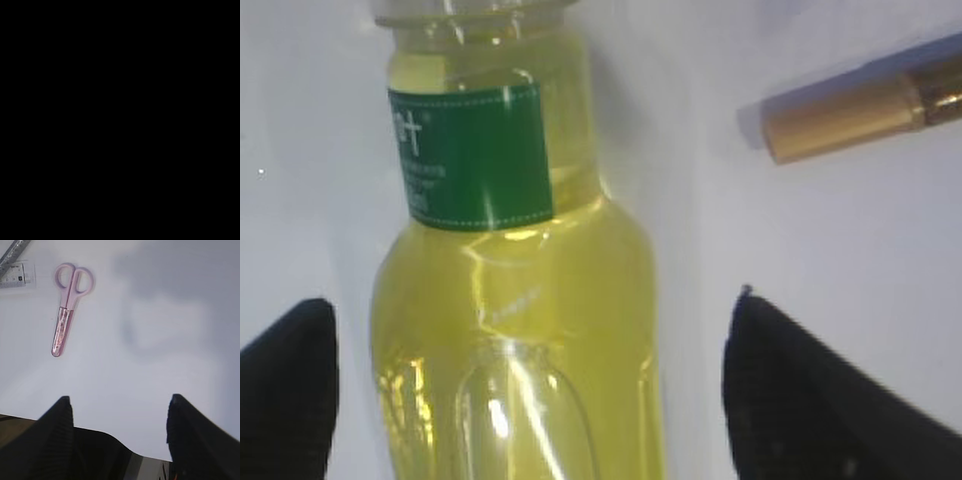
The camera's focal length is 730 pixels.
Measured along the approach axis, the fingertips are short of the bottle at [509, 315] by 1.3 centimeters.
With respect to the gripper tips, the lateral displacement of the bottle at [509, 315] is 0.4 centimeters to the left.
